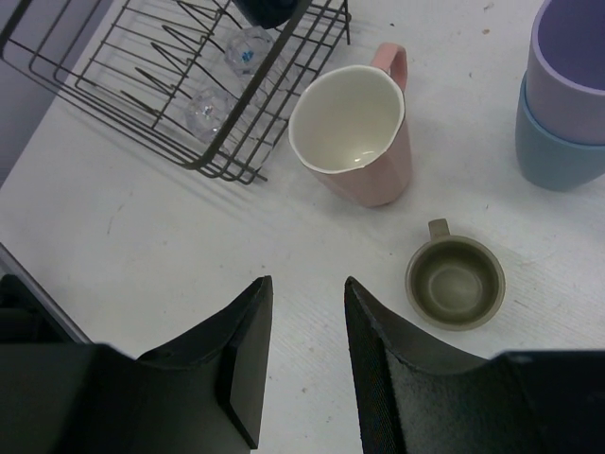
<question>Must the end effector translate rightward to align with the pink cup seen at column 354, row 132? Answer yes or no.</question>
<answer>Yes.</answer>
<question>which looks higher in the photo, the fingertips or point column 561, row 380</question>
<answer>The fingertips are higher in the photo.</answer>
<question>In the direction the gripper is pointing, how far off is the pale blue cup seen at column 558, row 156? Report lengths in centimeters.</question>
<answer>Around 10.0 cm to go.</answer>
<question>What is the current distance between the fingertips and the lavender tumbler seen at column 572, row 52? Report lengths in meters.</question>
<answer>It measures 0.204 m.</answer>
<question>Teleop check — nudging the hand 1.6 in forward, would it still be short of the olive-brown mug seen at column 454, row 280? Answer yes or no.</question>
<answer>Yes.</answer>
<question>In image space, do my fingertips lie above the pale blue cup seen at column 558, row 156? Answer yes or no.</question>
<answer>No.</answer>
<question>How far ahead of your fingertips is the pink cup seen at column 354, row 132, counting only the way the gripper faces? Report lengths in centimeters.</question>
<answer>Approximately 18.0 cm.</answer>
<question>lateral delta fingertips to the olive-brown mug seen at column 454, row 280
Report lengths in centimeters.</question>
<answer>Roughly 11.7 cm to the right.</answer>
